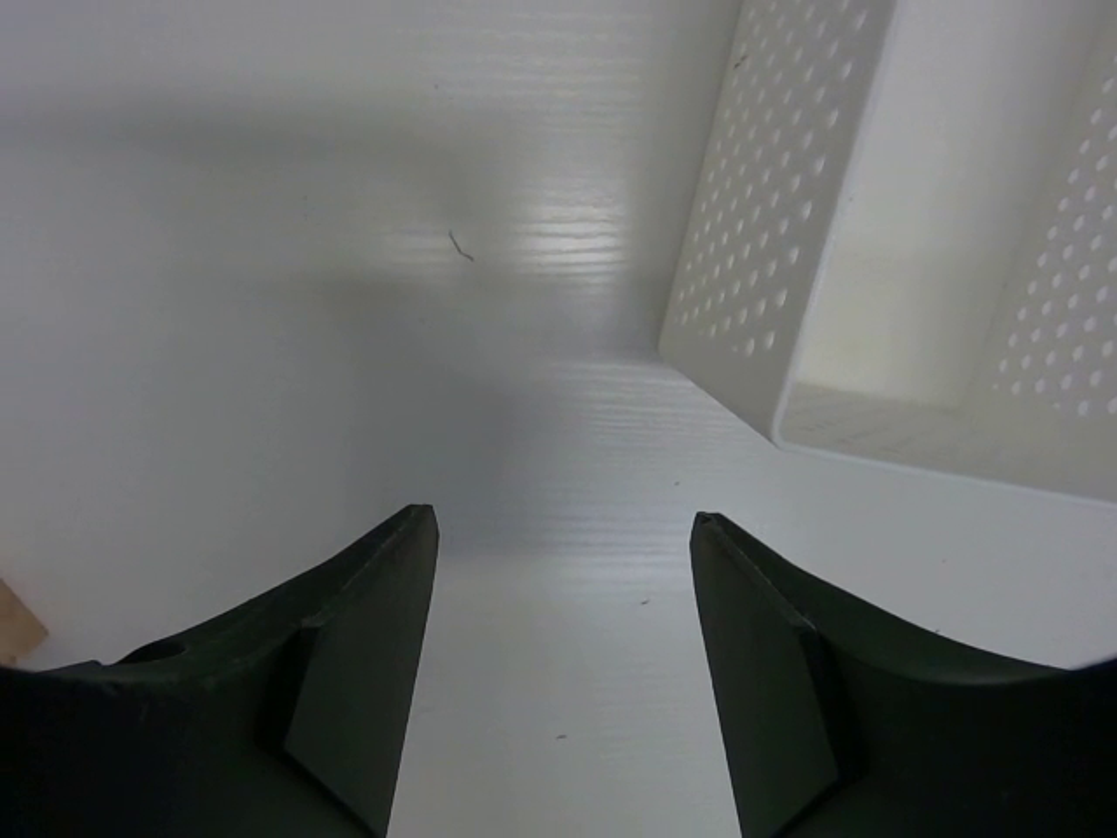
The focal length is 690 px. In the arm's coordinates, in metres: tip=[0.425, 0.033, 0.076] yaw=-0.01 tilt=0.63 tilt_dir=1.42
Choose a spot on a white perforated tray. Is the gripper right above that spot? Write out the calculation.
White perforated tray: pixel (894, 295)
Spot straight below the gripper: (534, 430)
Offset right in the picture ≈ 0.127 m
Offset up in the picture ≈ 0.044 m
Picture right, in the arm's axes = (cos(yaw), sin(yaw)) = (cos(-0.01), sin(-0.01)) = (1.000, -0.010)
Picture up, in the arm's axes = (-sin(yaw), cos(yaw)) = (0.010, 1.000)
Move = offset right × picture right + offset up × picture up = 0.127 × (1.000, -0.010) + 0.044 × (0.010, 1.000) = (0.127, 0.043) m
Target = tip + move = (0.425, 0.033) + (0.127, 0.043) = (0.552, 0.076) m
Distance to move = √(0.127² + 0.043²) = 0.134 m
Lined up (within 0.02 m)? 0.134 ≥ 0.02, so no
